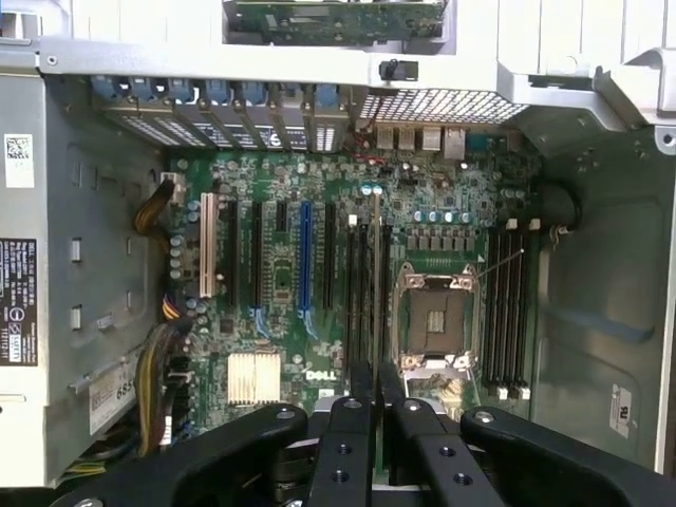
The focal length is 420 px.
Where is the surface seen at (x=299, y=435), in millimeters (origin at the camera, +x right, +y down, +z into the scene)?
(-9, 43, 101)

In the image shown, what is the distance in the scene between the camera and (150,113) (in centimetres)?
24.6

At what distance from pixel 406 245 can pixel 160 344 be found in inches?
8.22

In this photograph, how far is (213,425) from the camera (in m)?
0.363

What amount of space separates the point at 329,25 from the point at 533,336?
0.316m

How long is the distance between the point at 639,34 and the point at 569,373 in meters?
0.321

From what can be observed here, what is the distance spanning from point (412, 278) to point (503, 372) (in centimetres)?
12.1

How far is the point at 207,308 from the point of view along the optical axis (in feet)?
1.176

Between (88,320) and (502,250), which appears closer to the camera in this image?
(88,320)

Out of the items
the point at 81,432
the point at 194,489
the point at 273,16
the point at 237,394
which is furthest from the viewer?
the point at 237,394

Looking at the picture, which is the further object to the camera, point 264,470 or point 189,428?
point 189,428

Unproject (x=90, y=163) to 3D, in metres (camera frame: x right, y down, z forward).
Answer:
(-0.146, -0.056, 0.243)

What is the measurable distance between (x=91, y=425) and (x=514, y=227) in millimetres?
342

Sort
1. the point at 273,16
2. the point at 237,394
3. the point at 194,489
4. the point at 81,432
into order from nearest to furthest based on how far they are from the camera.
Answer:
1. the point at 194,489
2. the point at 81,432
3. the point at 273,16
4. the point at 237,394

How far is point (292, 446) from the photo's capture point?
0.329 feet

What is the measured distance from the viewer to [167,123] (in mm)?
269

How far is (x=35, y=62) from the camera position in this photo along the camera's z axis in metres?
0.197

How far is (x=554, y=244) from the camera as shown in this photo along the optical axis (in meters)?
0.352

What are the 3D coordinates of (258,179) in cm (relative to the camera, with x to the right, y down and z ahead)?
(-6.7, -6.8, 35.4)

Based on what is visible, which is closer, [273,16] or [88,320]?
[88,320]

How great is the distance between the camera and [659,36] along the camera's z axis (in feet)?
1.255

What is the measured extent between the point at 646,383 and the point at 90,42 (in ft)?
1.182

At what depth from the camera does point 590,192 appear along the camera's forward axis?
0.304 meters
